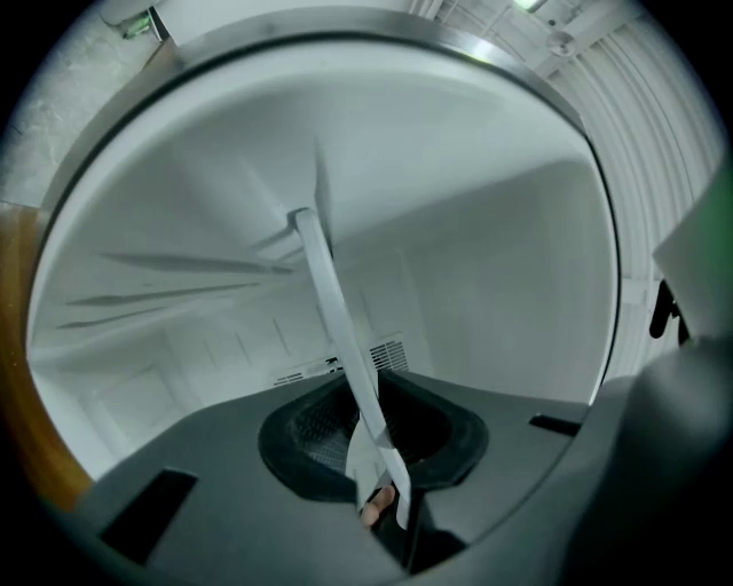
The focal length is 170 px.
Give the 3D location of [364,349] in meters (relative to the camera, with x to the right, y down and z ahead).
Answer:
(-0.004, 0.080, 0.226)

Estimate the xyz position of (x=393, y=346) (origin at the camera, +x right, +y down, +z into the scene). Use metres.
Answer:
(0.036, 0.078, 0.233)

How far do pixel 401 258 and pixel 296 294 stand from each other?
146 mm

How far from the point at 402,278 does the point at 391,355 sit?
4.27 inches

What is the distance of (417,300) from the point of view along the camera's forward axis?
0.234 metres

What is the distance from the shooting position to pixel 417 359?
240 millimetres

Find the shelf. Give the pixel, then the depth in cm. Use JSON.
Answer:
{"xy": [332, 309], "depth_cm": 6.9}

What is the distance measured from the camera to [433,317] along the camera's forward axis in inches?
9.28

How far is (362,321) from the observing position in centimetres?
22.4

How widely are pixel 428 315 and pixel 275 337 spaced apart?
0.211 m

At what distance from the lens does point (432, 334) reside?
239mm

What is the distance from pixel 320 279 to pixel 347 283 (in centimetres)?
15.1

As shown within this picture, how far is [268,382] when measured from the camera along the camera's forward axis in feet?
0.682

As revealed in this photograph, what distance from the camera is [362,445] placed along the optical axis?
0.233 meters

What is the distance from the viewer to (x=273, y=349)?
20.8 cm
